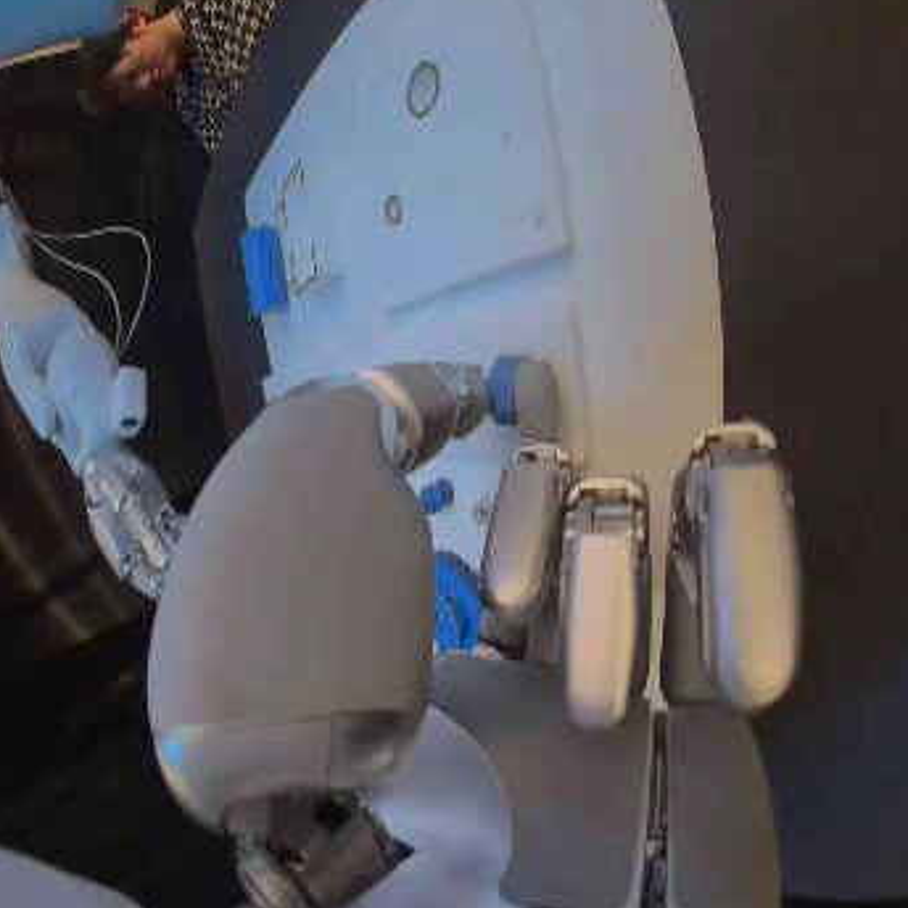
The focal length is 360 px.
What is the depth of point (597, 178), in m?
0.110
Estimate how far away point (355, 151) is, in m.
0.180
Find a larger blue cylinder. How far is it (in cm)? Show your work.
Position in the image: (265, 273)
Edge pixels: (260, 228), (269, 312)
Size in pixels = √((269 − 260)² + (312 − 228)²) = 84 px
Real size ≈ 5.8 cm
Depth = focal length × real size ÷ size in pixels = 360 × 5.8 ÷ 84 = 24.9 cm
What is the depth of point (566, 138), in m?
0.112
